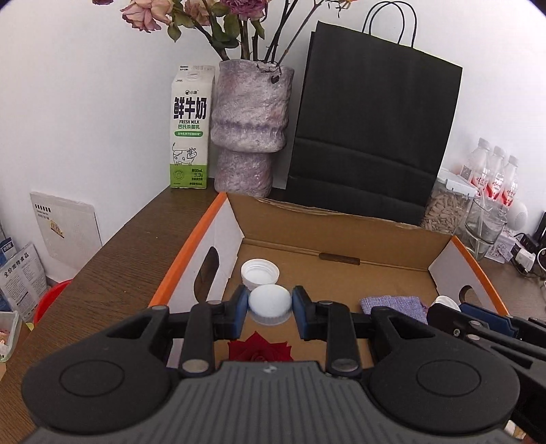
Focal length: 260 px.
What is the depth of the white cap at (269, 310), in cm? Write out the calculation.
True size: about 2.3 cm
Opposite edges: (269, 284), (269, 325)
Size in pixels = 325 - 284 = 41 px
Depth = focal length * true size / size in pixels = 260 * 2.3 / 41 = 14.6 cm
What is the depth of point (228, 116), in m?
0.35
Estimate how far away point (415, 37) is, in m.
0.33
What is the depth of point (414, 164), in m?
0.35
